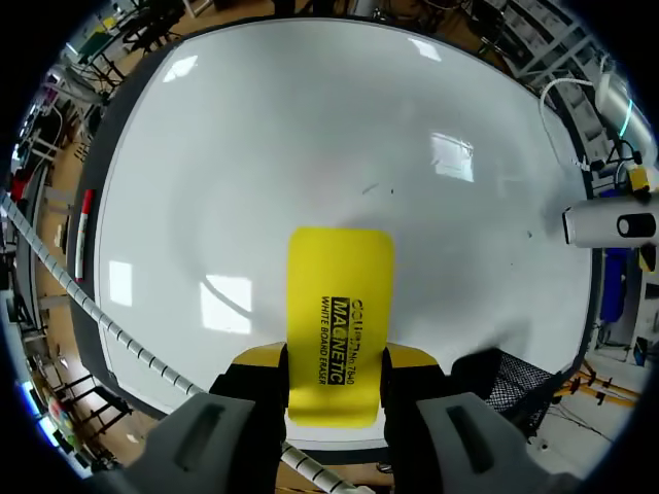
I'd like the distance from the camera to the point at (x=355, y=294).
A) 16.9 centimetres B) 8.8 centimetres

B

Estimate the camera's range to the point at (x=376, y=243).
A) 13.5 centimetres B) 20.1 centimetres C) 9.1 centimetres

C

What distance is the point at (x=219, y=177) from the camera at?
A) 110.7 centimetres B) 31.8 centimetres C) 17.0 centimetres D) 59.3 centimetres

C

Distance of the point at (x=153, y=218) relative to the point at (x=356, y=201)?
A) 9.4 centimetres B) 20.4 centimetres

B

Please compute the straight-line distance between the point at (x=376, y=243) and the point at (x=292, y=344).
A) 5.6 centimetres B) 12.5 centimetres C) 18.6 centimetres D) 8.4 centimetres

A

Determine whether the point at (x=153, y=218) or the point at (x=292, y=344) is closer to the camera.
A) the point at (x=153, y=218) B) the point at (x=292, y=344)

B

